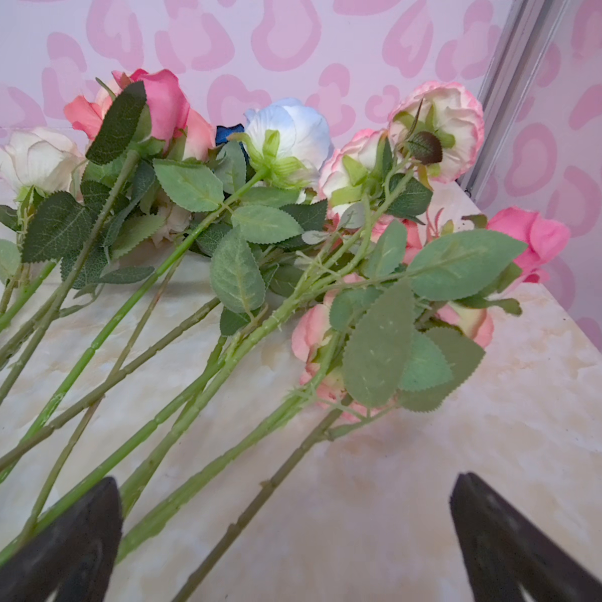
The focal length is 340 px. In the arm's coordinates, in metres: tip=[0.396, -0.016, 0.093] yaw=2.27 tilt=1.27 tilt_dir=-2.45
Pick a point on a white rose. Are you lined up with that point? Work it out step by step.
White rose: at (40, 157)
Going straight down, the gripper lands at: (278, 564)
Gap right in the image ≈ -0.211 m
Gap up in the image ≈ 0.265 m
Image right, in the arm's axes = (cos(yaw), sin(yaw)) = (cos(2.27), sin(2.27)) = (-0.644, 0.765)
Image up, in the arm's axes = (-sin(yaw), cos(yaw)) = (-0.765, -0.644)
Move = gap right × image right + gap up × image up = -0.211 × (-0.644, 0.765) + 0.265 × (-0.765, -0.644) = (-0.067, -0.332) m
Goal = tip + move = (0.396, -0.016) + (-0.067, -0.332) = (0.329, -0.348) m
Length of the move = √((-0.067)² + (-0.332)²) = 0.339 m
Lined up (within 0.02 m)? 0.339 ≥ 0.02, so no
